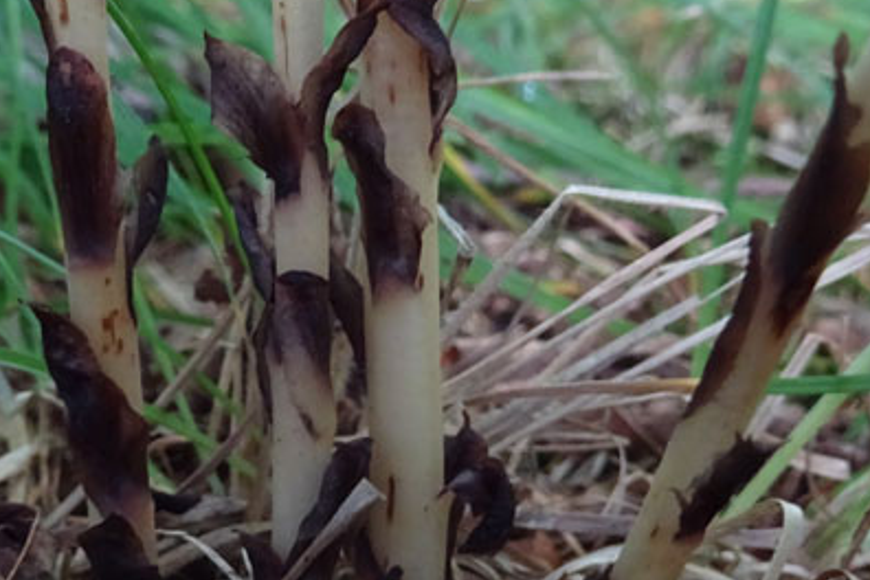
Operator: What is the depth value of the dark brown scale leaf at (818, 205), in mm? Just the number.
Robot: 135
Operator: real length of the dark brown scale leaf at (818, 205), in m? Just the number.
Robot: 0.024
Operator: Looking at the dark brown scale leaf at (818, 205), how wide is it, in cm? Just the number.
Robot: 0.6
